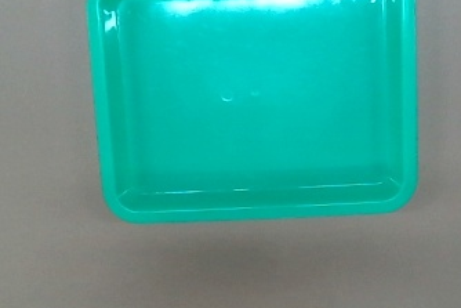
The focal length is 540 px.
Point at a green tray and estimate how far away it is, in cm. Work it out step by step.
Location: (254, 93)
Edge pixels: (94, 98), (416, 82)
Span in the image = sqrt((416 - 94)^2 + (98 - 82)^2) = 322 px
True span ≈ 33.0 cm
Distance = focal length * true span / span in the image = 540 * 33.0 / 322 = 55.3 cm
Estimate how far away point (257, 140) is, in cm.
58.5
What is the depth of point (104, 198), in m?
0.60
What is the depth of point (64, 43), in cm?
57.4
